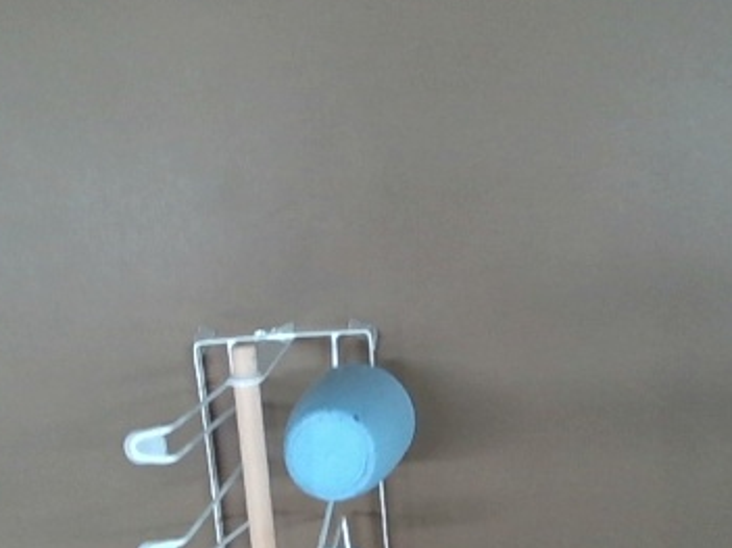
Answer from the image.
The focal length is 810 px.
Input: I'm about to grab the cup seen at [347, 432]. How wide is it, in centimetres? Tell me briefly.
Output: The cup seen at [347, 432] is roughly 6.7cm across.
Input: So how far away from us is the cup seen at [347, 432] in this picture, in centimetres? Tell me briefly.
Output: The cup seen at [347, 432] appears at a camera distance of 44.8cm.
